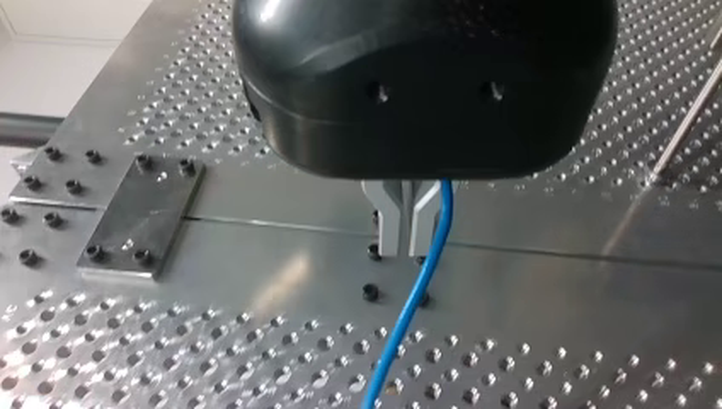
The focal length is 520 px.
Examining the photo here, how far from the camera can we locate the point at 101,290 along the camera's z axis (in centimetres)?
30.9

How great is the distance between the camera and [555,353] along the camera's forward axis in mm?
289

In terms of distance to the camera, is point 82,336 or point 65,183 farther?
point 65,183

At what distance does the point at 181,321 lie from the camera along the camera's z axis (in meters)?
0.30

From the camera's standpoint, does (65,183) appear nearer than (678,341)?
No

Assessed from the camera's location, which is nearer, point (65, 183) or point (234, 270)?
point (234, 270)

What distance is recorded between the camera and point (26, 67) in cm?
159.6

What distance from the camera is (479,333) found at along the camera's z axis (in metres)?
0.30

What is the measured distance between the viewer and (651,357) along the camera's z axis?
0.949ft

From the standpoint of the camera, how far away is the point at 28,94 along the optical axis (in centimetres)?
152.0

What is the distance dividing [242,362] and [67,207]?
0.565 ft

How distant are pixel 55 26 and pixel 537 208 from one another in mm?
1777

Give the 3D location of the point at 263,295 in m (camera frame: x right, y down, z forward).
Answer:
(-0.062, 0.045, 0.309)

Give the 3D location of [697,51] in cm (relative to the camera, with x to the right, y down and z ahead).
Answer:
(31.0, -15.9, 48.6)

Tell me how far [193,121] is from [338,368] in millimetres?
236

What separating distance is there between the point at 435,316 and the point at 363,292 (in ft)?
0.14

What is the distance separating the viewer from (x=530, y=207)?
0.36 m

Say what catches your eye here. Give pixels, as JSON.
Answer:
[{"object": "blue cable", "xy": [406, 314]}]
